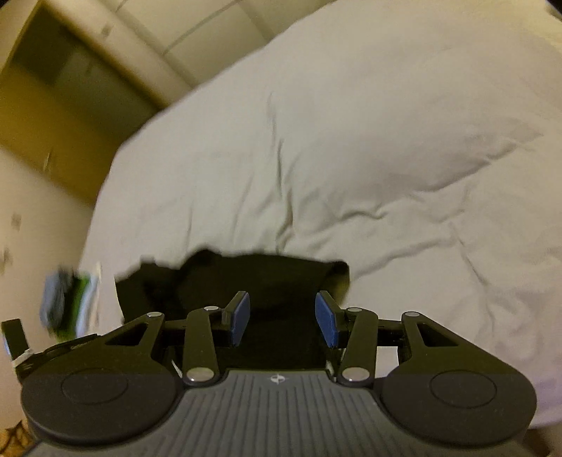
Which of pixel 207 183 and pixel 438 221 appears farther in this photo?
pixel 207 183

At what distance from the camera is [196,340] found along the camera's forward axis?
0.243 ft

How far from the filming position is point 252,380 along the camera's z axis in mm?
57

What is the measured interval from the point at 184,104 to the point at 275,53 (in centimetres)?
44.6

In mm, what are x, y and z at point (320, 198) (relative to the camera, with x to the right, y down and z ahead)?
(65, -75, 444)

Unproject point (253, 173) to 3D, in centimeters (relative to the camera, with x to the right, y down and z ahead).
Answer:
(-6.6, -15.2, 56.8)

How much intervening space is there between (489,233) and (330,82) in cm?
42.0

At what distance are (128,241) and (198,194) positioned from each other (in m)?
0.330

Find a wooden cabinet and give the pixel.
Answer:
(52, 105)

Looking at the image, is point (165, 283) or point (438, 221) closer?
point (438, 221)

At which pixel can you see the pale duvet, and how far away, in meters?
(351, 158), 0.406 meters

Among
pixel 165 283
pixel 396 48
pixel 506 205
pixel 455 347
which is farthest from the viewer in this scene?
pixel 165 283

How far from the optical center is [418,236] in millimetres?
337

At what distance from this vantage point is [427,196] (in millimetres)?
346

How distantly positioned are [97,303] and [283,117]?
838 millimetres

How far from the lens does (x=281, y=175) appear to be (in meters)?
0.522

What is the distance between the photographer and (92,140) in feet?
5.836

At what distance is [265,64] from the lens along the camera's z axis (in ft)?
2.488

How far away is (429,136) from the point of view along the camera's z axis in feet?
1.094
